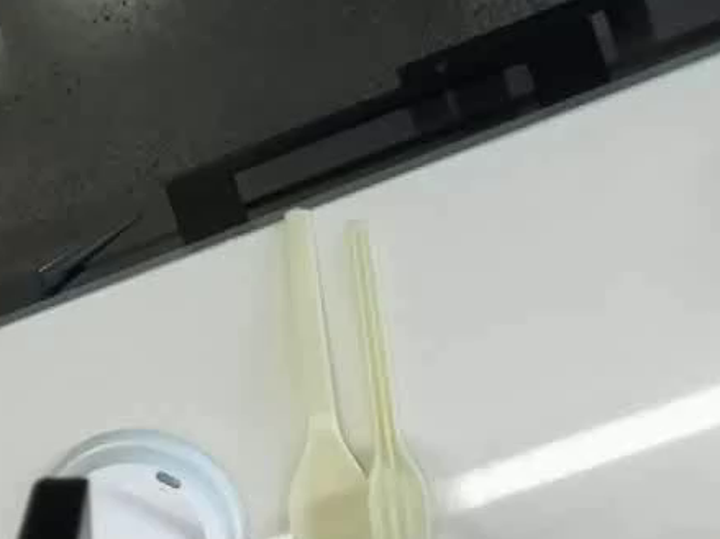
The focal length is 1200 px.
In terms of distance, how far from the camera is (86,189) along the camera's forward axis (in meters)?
1.328

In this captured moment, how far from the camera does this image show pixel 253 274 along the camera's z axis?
49.0cm

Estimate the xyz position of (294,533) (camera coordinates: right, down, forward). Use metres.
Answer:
(-0.028, 0.113, 0.508)

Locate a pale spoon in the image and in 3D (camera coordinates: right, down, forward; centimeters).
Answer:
[325, 471], at (-1.5, 8.4, 49.9)

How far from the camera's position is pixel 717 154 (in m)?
0.498

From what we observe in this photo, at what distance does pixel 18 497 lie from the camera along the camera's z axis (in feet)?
1.630

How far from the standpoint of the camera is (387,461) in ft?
1.645

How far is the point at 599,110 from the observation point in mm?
493

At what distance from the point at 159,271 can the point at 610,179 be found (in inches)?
7.18

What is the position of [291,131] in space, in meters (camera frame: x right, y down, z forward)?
(-0.078, -0.150, 1.337)

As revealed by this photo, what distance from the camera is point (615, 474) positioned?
1.684ft

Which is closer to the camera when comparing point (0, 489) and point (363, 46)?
point (0, 489)

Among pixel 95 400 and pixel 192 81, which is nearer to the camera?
pixel 95 400

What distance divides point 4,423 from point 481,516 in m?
0.206

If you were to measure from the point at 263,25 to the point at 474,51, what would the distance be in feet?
0.754

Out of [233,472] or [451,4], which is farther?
[451,4]

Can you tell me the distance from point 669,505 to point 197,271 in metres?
0.219

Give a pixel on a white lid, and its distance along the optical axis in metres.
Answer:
[171,536], 0.484 metres

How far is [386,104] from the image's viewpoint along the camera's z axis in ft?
4.430
